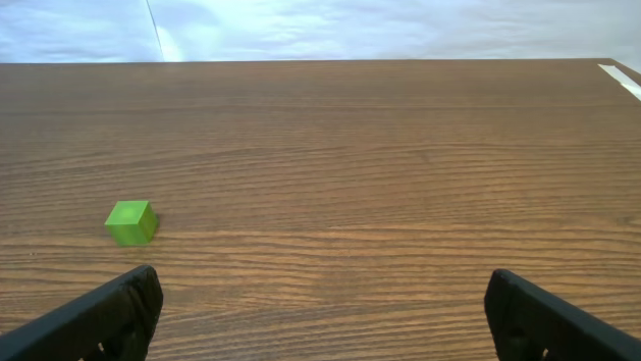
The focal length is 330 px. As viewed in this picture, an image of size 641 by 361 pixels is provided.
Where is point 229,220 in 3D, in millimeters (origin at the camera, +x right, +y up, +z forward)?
(-81, -36, 298)

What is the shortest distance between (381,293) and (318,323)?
5.2cm

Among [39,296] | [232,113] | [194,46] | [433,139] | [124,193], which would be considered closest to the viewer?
[39,296]

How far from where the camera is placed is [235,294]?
24.3cm

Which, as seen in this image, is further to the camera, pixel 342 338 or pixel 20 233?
pixel 20 233

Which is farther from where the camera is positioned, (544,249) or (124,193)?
(124,193)

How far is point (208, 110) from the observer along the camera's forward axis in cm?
44.9

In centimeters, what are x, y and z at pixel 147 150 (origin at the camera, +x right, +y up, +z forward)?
(-19.7, 3.4, 37.9)

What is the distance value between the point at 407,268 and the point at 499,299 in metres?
0.17

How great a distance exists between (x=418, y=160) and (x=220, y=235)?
8.67 inches

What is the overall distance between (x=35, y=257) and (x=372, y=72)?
48.2 cm

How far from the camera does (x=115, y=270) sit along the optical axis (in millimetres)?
257

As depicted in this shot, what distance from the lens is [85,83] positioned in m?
0.51

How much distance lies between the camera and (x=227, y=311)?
0.23 meters

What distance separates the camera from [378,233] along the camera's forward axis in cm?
28.8

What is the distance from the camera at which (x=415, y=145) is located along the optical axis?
0.39 metres

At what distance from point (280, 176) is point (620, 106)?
19.18 inches

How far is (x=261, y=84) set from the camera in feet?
1.68

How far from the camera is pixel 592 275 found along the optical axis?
0.841 feet

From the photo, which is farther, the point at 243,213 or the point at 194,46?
the point at 194,46

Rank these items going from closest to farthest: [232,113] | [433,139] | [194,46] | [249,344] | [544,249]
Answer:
[249,344] < [544,249] < [433,139] < [232,113] < [194,46]

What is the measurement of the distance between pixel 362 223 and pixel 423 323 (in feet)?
0.32

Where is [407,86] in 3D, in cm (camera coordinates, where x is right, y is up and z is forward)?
(13.2, 14.4, 50.9)
